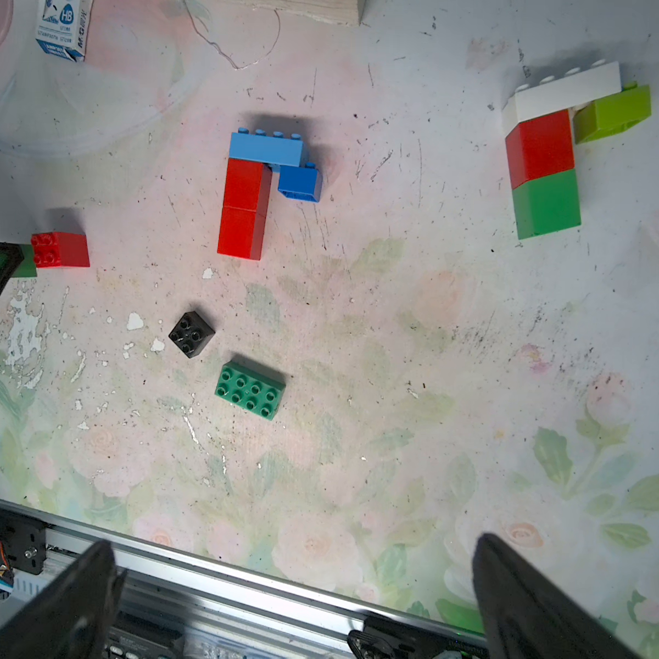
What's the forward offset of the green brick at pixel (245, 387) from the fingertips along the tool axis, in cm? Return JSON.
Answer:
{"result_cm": 24.8}
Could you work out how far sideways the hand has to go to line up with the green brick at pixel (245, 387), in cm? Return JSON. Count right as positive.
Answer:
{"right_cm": -4.2}
